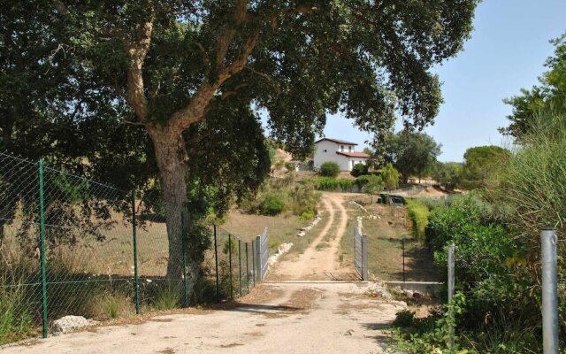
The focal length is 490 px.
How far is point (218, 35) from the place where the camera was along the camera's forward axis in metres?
12.2

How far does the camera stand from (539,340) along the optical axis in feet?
17.4

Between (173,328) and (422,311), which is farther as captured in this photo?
(422,311)

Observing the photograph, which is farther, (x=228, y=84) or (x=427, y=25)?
(x=228, y=84)

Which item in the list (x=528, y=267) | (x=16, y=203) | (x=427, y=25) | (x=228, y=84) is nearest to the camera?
(x=528, y=267)

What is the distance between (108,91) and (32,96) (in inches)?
131

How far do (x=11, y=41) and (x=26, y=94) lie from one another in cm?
205

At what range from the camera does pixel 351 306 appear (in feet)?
42.4

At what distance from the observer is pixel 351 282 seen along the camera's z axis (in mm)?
20344

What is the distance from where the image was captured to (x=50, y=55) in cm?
1069

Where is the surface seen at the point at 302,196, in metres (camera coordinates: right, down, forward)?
(1.96, 2.05, 50.69)

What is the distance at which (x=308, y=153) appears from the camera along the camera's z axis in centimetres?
1716

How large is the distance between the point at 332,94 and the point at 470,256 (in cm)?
883

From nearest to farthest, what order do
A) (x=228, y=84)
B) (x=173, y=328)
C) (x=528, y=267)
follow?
(x=528, y=267)
(x=173, y=328)
(x=228, y=84)

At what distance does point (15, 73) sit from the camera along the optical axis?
10.6 m

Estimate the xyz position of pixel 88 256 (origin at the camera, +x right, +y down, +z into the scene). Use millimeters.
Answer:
(-3979, 1622, 10070)

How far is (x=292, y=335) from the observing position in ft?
24.4

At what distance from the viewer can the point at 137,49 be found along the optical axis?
1166 cm

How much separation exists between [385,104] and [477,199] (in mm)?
4905

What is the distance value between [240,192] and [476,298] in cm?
1223

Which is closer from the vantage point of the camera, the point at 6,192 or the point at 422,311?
the point at 6,192

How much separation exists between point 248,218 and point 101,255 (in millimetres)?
30348

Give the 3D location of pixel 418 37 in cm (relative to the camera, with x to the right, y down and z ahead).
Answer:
(352, -361, 1275)
